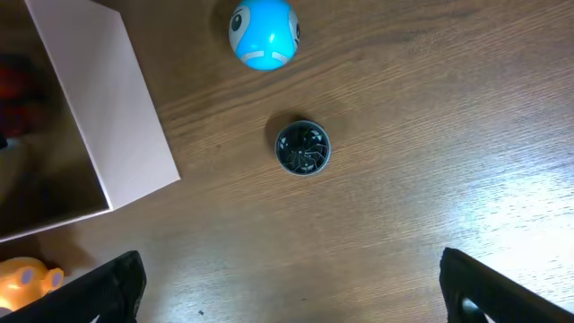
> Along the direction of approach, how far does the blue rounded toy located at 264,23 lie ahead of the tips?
approx. 0.175 m
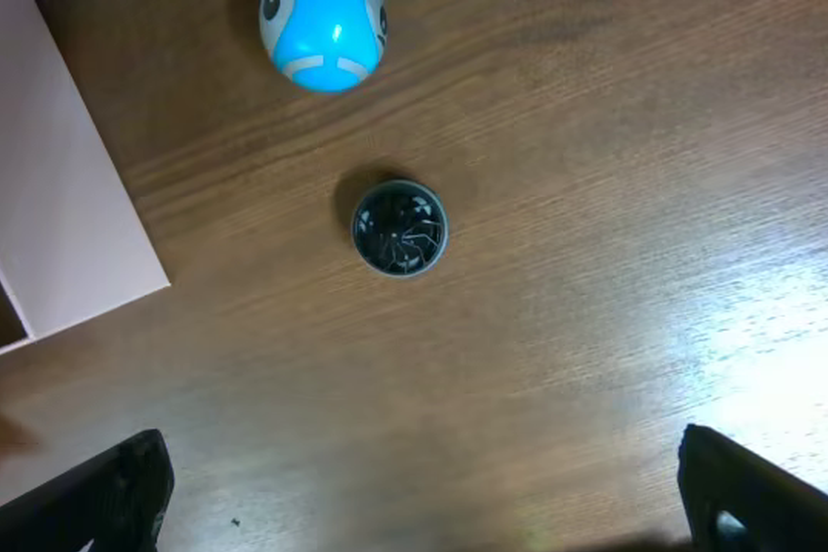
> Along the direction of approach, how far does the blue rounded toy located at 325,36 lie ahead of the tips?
approx. 0.171 m
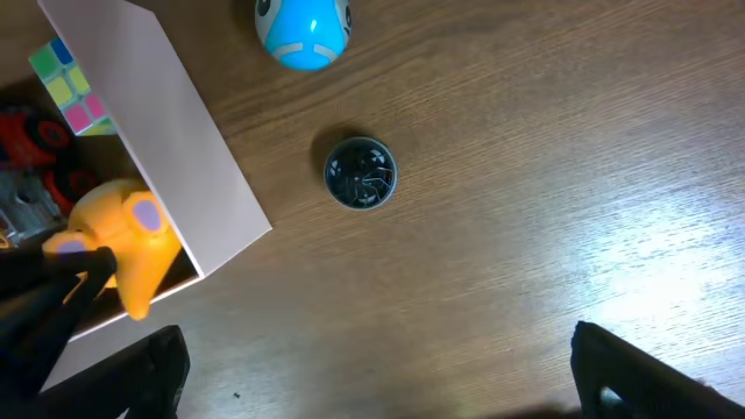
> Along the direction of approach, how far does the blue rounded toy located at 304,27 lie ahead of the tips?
approx. 0.171 m
